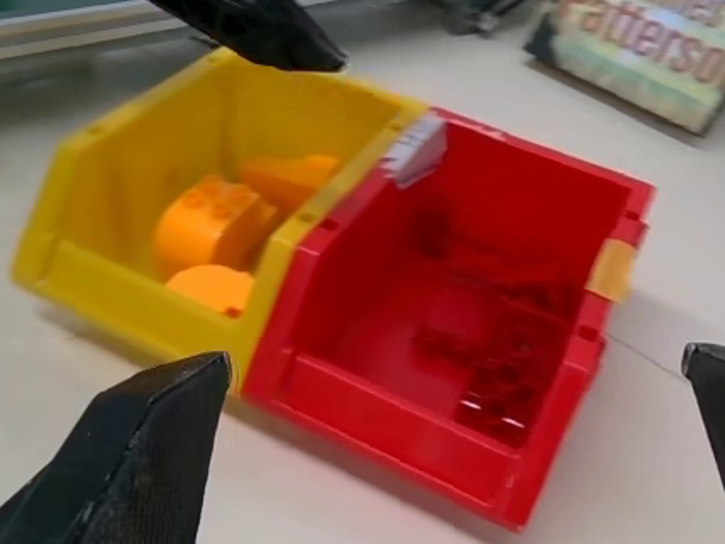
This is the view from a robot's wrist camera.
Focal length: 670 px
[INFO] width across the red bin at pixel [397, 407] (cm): 11.2
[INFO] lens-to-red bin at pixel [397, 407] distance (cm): 23.7
